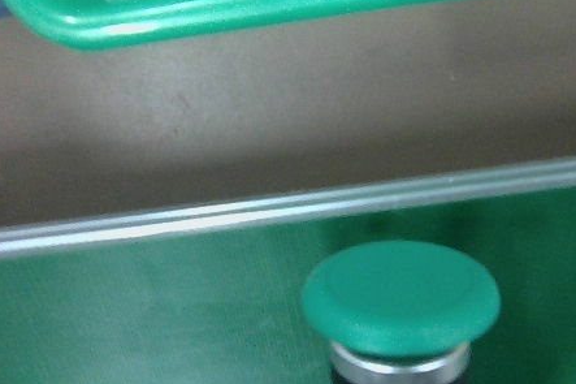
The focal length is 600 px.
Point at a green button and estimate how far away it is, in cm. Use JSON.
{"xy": [385, 298], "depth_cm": 13.1}
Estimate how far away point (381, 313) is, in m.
0.127
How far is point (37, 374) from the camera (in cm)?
16.9
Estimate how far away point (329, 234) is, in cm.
15.0
